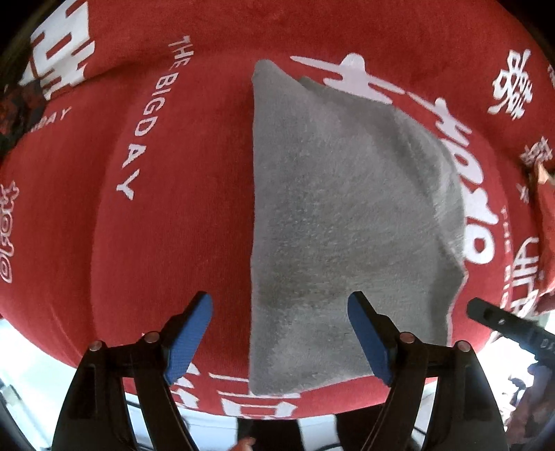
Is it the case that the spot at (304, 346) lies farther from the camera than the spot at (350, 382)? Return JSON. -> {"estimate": false}
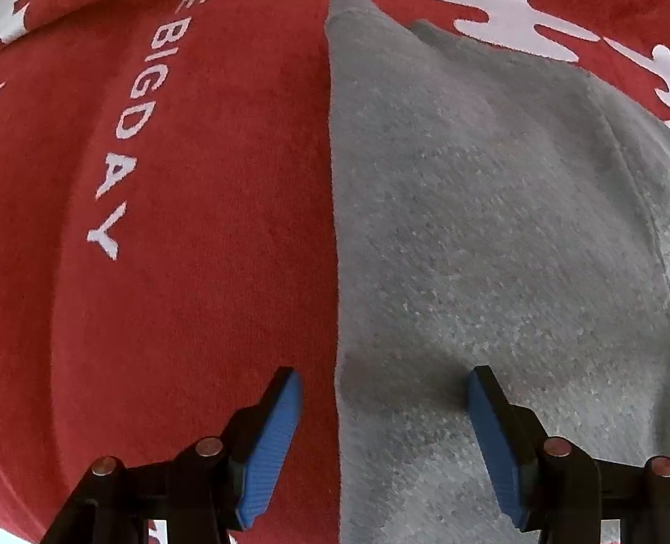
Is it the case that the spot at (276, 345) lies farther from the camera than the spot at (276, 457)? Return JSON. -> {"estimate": true}
